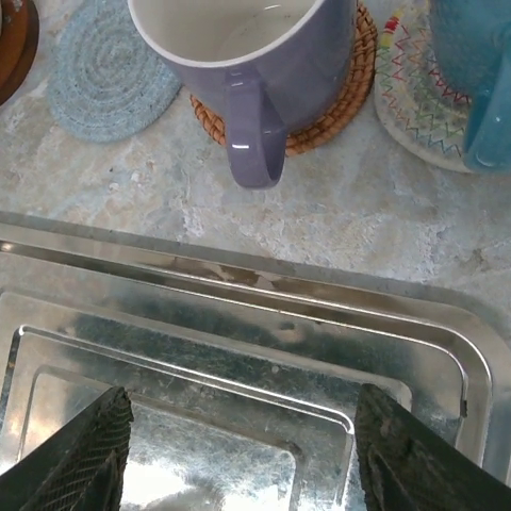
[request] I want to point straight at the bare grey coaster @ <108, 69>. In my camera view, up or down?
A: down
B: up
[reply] B
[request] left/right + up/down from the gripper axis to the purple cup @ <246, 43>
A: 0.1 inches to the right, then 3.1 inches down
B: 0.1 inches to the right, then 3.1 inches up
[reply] B
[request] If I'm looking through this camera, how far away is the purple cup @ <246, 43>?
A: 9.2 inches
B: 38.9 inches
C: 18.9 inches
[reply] A
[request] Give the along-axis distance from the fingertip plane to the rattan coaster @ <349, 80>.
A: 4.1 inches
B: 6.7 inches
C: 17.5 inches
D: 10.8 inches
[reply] B
